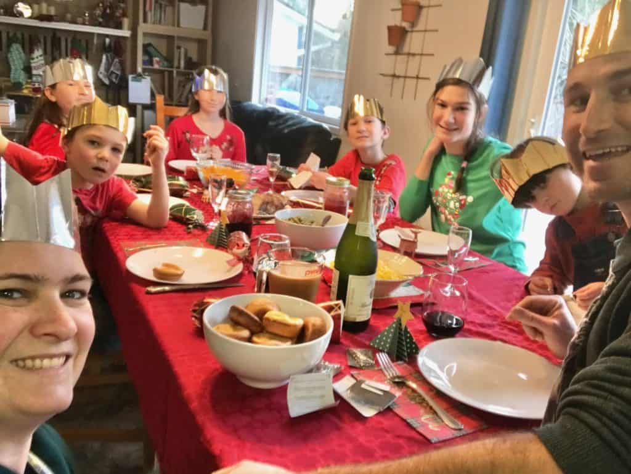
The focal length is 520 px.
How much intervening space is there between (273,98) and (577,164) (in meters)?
5.21

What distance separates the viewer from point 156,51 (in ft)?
20.9

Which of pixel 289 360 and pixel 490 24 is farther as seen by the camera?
pixel 490 24

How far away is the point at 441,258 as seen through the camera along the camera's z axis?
1.64 meters

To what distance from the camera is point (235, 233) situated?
4.75ft

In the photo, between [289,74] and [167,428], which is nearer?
[167,428]

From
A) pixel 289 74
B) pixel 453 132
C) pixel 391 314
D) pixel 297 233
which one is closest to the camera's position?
pixel 391 314

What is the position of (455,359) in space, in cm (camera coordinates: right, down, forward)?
(27, 24, 100)

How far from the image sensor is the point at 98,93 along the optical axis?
6.34 meters

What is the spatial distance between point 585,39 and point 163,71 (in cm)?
649

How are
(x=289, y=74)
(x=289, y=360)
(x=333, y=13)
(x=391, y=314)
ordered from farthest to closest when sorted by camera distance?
1. (x=289, y=74)
2. (x=333, y=13)
3. (x=391, y=314)
4. (x=289, y=360)

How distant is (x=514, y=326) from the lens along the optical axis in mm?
1189

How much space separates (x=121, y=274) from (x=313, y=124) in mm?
2869

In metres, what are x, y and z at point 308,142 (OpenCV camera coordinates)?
(-0.05, -0.71, 3.89)

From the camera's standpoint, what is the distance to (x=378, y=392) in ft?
2.85

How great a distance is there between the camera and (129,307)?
1236 millimetres

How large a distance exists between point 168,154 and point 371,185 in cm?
211

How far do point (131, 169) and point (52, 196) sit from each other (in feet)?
6.00

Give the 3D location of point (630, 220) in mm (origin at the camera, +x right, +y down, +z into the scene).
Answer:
(461, -23, 762)

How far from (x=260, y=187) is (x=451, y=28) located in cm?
163

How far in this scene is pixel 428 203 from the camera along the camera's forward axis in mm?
2525

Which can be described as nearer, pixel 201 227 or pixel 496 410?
pixel 496 410

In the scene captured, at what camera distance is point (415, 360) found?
1000 mm
